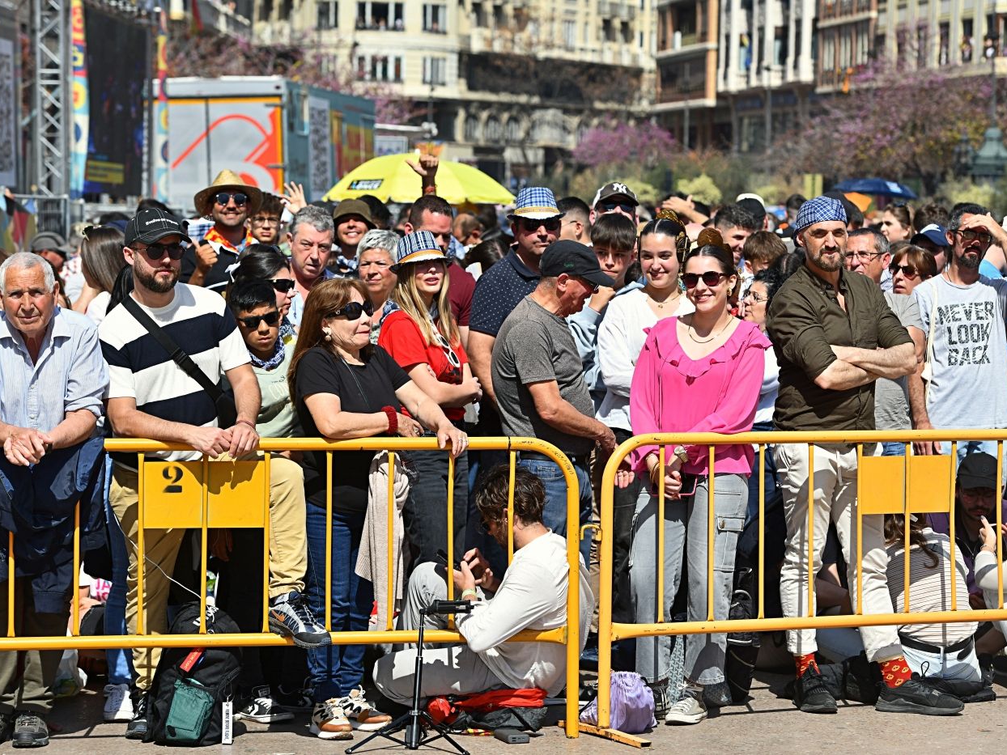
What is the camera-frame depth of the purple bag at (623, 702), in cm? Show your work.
Edge pixels: (579, 719), (656, 719)
Real size parallel to the image plane ≈ 32.8 cm
Apparent size = 656 − 579 = 77 px
Focal length ≈ 3060 px
Depth = focal length × real size / apparent size = 3060 × 32.8 / 77 = 1303.5 cm
